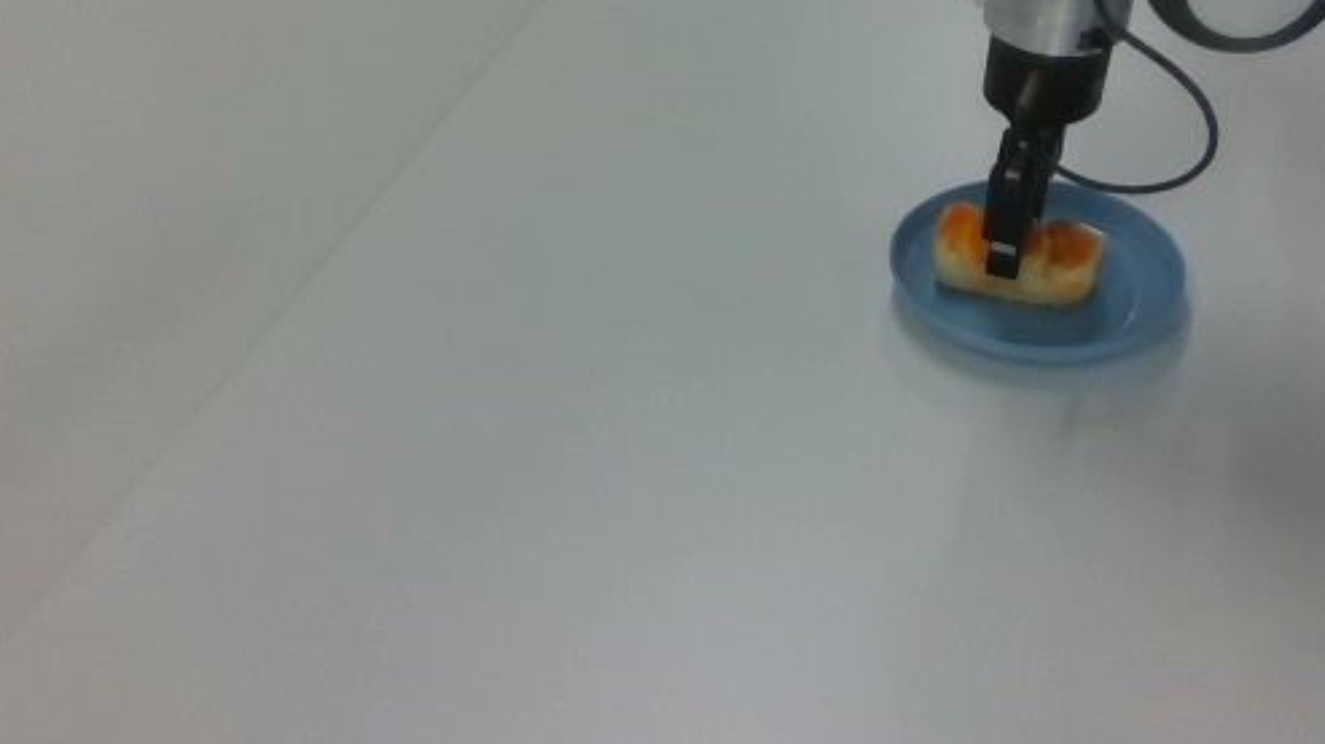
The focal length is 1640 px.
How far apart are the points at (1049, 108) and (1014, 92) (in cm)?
2.3
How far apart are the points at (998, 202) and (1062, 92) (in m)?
0.079
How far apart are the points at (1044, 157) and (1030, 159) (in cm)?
2.6
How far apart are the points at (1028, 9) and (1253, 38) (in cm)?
14.8
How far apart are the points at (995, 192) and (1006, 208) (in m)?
0.014
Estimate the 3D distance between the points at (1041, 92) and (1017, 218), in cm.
8.2
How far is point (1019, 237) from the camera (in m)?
1.043
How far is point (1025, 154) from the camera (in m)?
1.035
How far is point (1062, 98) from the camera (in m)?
1.010
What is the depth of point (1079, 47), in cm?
98.2
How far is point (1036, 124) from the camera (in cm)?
102.4
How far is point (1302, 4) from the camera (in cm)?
84.6
